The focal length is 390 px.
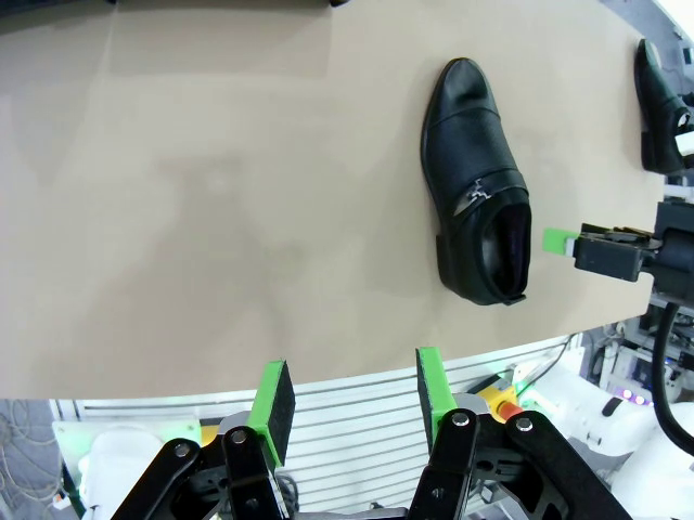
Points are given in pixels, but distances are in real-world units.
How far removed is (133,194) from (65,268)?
0.101 m

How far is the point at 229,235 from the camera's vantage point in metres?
0.364

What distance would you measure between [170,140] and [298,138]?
124 mm

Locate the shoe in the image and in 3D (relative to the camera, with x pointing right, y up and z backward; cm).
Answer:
(477, 211), at (12.6, 5.3, -36.8)

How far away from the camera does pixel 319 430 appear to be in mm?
602

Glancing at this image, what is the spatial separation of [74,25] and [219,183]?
23.1 centimetres

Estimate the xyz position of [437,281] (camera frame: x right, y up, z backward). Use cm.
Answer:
(10.5, -1.7, -45.8)

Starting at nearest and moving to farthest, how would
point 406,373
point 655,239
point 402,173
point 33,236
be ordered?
point 655,239 → point 33,236 → point 402,173 → point 406,373

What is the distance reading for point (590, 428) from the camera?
0.585 metres

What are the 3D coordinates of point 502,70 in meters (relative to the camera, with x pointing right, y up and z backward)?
(0.198, 0.251, -0.436)

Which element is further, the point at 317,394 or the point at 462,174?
the point at 317,394

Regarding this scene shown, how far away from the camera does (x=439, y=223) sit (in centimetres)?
42.7

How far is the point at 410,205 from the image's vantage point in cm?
42.6

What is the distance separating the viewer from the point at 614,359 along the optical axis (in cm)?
216.0

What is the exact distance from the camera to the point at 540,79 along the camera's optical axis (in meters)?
0.462

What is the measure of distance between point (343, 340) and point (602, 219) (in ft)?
1.565

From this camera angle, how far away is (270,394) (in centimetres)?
12.4

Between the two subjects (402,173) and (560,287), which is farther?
(560,287)
